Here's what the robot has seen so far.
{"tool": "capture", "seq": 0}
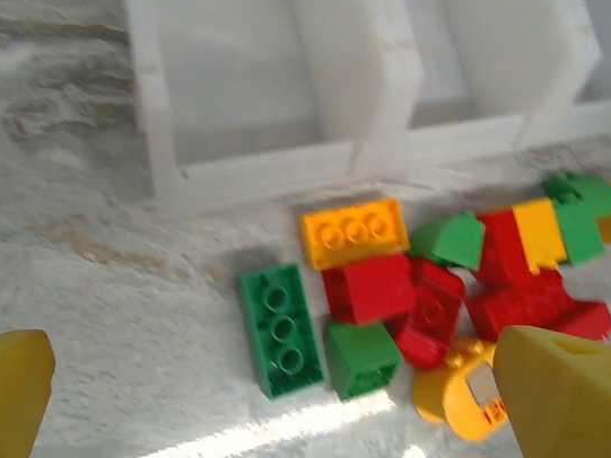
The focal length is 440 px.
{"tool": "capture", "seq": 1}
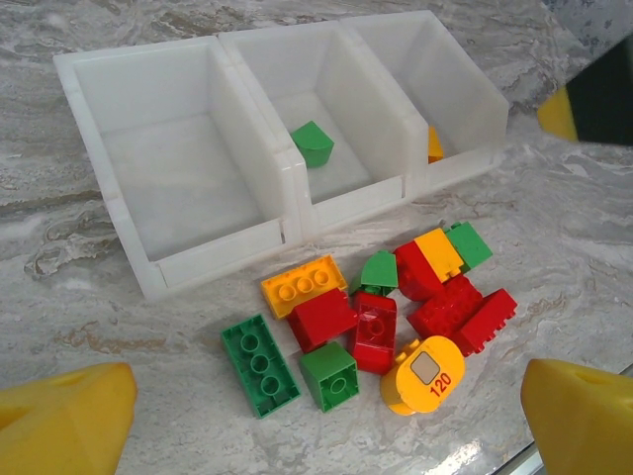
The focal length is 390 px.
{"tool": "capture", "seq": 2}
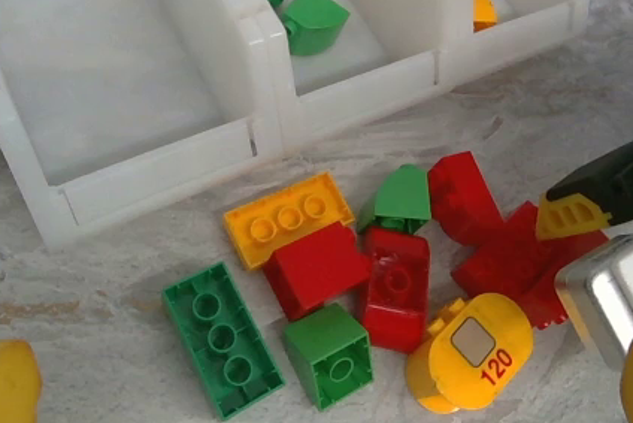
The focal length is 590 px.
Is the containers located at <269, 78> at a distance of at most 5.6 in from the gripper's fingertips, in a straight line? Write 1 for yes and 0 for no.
0
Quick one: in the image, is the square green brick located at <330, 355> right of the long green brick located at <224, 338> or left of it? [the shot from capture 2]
right
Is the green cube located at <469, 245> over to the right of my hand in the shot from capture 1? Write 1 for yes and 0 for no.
1
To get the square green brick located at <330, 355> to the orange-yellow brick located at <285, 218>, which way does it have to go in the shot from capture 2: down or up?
up
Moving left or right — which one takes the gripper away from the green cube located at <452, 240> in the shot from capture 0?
left
